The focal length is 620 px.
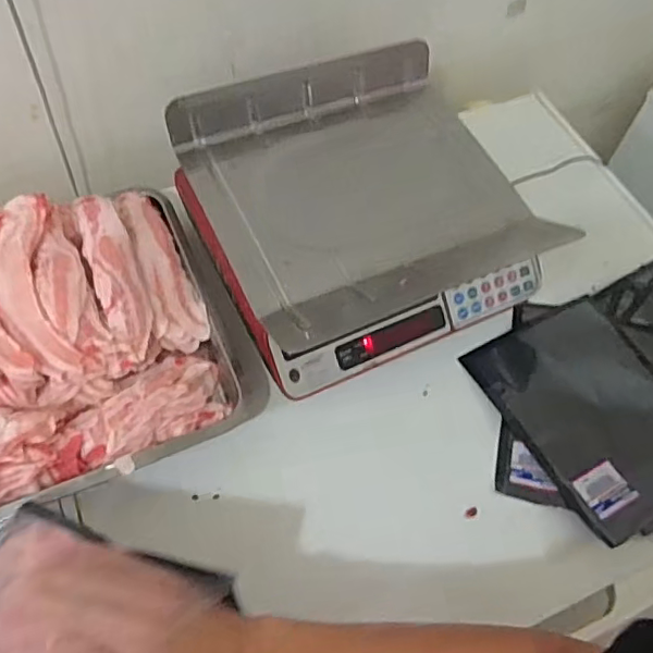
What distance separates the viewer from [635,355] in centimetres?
72.3

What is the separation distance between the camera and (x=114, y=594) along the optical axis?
1.421ft

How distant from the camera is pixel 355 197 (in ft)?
2.325

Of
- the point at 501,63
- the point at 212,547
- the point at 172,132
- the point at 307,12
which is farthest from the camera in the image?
the point at 501,63

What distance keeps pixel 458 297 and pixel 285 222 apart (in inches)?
8.36

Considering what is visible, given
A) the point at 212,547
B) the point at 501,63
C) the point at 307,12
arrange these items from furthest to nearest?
the point at 501,63 → the point at 307,12 → the point at 212,547

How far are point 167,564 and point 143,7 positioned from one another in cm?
58.1

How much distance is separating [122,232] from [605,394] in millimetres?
569

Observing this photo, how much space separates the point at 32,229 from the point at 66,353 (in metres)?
0.150

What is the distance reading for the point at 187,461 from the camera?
24.41 inches

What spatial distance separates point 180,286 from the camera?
692 millimetres

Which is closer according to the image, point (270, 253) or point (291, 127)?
point (270, 253)

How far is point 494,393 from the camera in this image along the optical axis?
697 millimetres

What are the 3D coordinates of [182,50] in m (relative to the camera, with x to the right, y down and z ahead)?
(-0.173, -0.331, 0.741)

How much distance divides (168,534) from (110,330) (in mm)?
215

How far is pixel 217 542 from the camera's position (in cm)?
62.3

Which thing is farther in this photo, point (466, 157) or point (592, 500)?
point (466, 157)

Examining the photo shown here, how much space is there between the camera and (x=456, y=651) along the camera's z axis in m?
0.468

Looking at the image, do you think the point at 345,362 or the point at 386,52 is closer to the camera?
the point at 345,362

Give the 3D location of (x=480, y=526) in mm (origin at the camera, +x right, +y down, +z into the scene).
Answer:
(158, 205, 633)

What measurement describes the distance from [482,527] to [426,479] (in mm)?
73

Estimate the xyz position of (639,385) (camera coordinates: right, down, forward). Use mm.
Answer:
(351, 67, 694)

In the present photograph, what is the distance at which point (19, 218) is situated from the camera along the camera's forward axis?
2.194 feet
